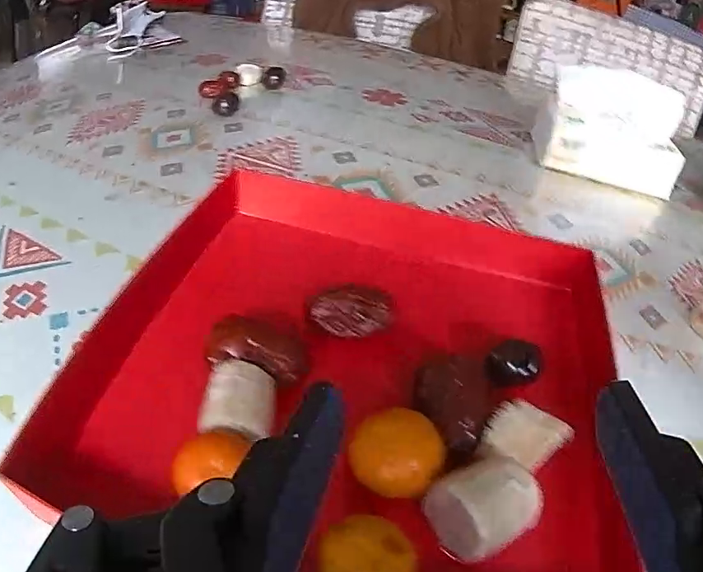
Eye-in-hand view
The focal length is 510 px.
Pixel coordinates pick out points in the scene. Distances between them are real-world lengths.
Input: What's the distance between point (613, 85) and point (384, 189)?
Output: about 24.7 centimetres
Input: What's the distance between point (484, 52) and point (131, 79)?
Output: about 64.2 centimetres
Input: What's the distance between point (524, 260) and point (364, 454)?
Output: about 17.2 centimetres
Input: Can you tell how far point (484, 52) is from the camera?
Output: about 85.7 centimetres
Input: What's the camera depth reading for point (384, 189)?
Output: about 38.0 centimetres
Input: Point (384, 100) is how far from the camera?
Output: about 52.8 centimetres
Input: Point (364, 454) vs point (131, 79), which is nearer the lens?
Output: point (364, 454)
